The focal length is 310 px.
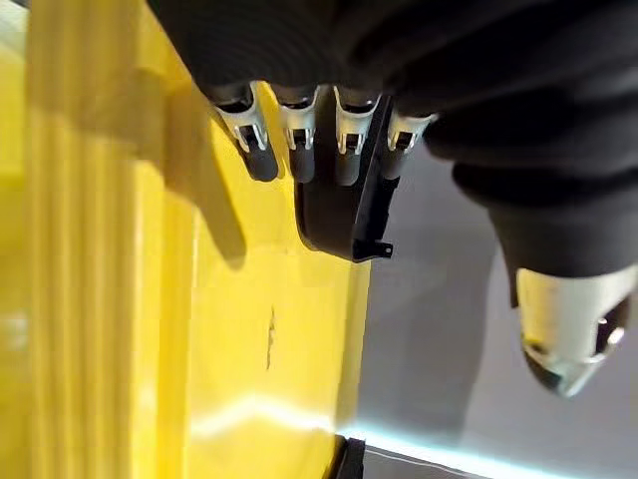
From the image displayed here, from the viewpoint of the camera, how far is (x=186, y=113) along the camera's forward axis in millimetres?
143

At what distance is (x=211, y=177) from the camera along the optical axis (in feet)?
0.505

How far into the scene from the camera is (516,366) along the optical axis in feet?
2.581

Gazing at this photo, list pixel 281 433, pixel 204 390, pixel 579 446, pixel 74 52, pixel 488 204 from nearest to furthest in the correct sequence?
pixel 488 204 < pixel 74 52 < pixel 204 390 < pixel 281 433 < pixel 579 446

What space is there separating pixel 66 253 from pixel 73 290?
1.6 cm

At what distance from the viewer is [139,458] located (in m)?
0.141

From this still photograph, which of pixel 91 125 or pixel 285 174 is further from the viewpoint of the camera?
pixel 285 174

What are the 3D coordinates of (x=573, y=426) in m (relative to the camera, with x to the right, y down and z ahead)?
(0.603, 0.417, 0.759)

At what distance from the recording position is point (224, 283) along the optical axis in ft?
0.543

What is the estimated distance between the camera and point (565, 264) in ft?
0.208

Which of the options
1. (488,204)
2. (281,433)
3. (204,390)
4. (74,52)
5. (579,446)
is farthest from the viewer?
(579,446)

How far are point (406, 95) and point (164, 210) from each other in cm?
11.4

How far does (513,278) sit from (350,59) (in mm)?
63

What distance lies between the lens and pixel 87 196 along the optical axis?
12.7 centimetres

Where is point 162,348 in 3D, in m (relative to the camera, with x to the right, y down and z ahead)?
(-0.073, 0.042, 0.140)

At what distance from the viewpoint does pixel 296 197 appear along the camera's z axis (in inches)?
8.99

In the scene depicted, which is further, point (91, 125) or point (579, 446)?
point (579, 446)

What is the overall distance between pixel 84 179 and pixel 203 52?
89 mm

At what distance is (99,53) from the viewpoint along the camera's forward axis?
0.393ft

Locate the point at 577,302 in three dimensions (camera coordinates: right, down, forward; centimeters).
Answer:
(5.4, 1.0, 6.7)

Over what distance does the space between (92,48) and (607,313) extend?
0.186 meters

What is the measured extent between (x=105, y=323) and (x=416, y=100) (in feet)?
0.474

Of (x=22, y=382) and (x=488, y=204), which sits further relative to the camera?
(x=22, y=382)
